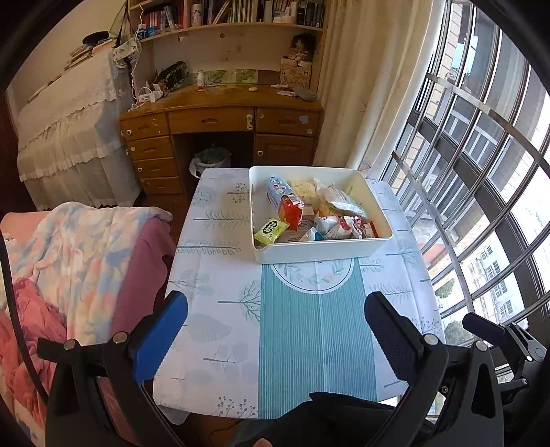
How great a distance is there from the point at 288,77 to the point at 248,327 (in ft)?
4.599

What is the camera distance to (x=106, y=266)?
1.622ft

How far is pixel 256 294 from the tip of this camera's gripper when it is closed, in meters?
0.301

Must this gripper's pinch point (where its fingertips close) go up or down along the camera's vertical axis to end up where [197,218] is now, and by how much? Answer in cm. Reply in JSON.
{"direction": "up", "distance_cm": 7.2}

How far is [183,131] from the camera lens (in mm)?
1014

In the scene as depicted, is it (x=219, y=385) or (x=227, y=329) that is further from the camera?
(x=227, y=329)

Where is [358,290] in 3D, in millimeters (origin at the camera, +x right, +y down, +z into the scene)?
(188, 127, 433)

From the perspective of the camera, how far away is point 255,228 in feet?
1.677

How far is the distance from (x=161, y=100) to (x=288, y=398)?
148.7cm

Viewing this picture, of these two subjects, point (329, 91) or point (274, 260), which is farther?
point (329, 91)

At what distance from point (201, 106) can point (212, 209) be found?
0.724 m

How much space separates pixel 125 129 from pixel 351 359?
1483 mm

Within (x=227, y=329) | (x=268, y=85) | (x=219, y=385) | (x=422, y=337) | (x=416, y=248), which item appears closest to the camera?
(x=422, y=337)

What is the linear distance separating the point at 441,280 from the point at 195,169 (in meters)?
1.477

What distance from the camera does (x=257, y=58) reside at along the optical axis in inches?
42.75

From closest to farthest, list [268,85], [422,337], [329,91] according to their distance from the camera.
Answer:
[422,337] → [329,91] → [268,85]

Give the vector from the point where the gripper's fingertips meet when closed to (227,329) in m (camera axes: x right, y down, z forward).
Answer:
(-0.087, 0.148, 0.236)

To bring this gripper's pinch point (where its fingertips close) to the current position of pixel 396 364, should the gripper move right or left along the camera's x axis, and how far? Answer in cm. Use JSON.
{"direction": "right", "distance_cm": 5.6}

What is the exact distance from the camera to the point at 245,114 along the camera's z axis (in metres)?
0.964

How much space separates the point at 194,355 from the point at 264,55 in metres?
1.612

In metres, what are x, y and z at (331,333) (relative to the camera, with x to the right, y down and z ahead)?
(0.114, 0.197, 0.374)

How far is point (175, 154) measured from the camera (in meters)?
1.134

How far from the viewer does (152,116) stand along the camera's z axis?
91.0cm

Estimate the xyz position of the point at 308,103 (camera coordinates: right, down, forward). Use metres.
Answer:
(0.185, -0.698, 0.979)

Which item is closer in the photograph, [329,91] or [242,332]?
[242,332]

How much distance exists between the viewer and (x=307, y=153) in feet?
3.771

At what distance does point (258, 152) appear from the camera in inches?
45.43
